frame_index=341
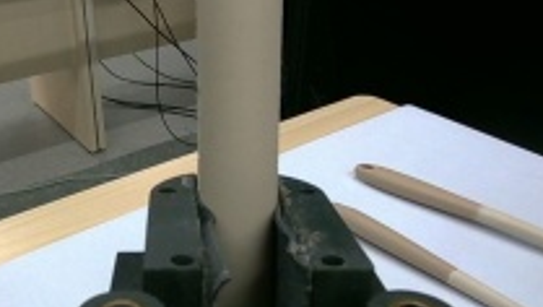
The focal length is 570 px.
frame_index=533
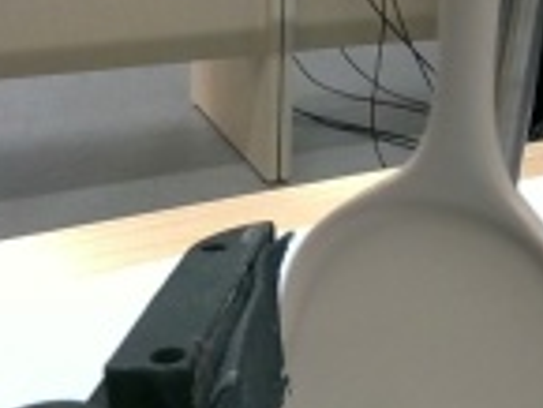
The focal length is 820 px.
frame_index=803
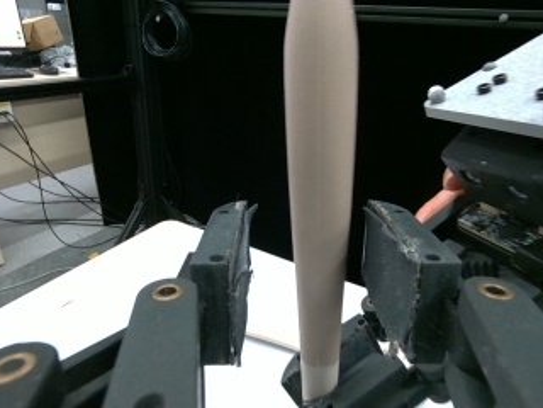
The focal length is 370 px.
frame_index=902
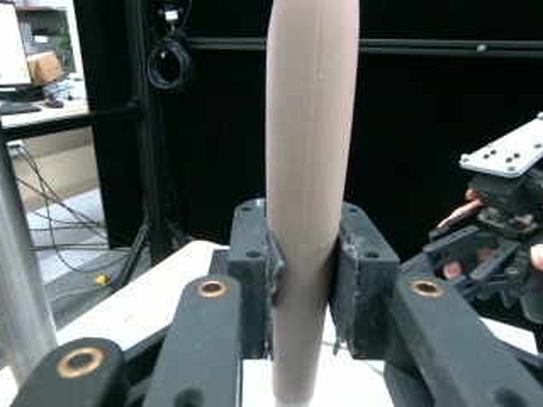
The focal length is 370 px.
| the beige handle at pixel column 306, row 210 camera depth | 0.08 m |
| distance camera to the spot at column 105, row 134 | 1.41 m |
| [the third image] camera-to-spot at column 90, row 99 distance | 1.33 m |
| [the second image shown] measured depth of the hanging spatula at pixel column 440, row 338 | 0.18 m |
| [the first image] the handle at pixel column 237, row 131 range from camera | 0.09 m |
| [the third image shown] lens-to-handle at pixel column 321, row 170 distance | 0.08 m |
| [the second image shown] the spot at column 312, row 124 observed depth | 2.33 m |
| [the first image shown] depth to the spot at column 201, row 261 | 0.08 m |
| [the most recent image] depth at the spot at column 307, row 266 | 0.09 m |
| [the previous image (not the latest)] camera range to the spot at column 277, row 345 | 0.41 m |
